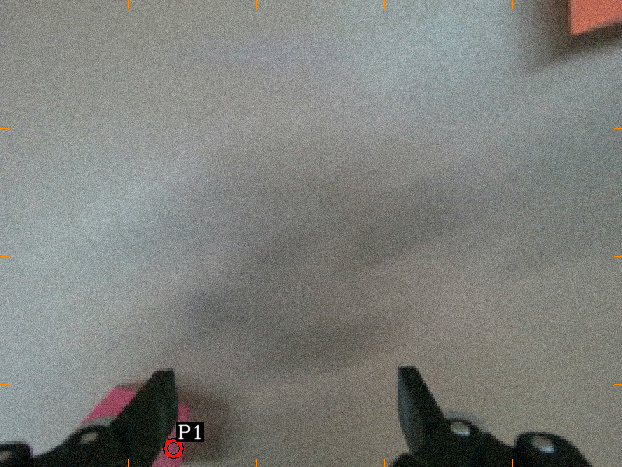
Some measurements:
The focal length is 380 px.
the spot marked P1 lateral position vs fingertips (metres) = left: 0.088
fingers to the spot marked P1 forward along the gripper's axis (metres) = 0.091
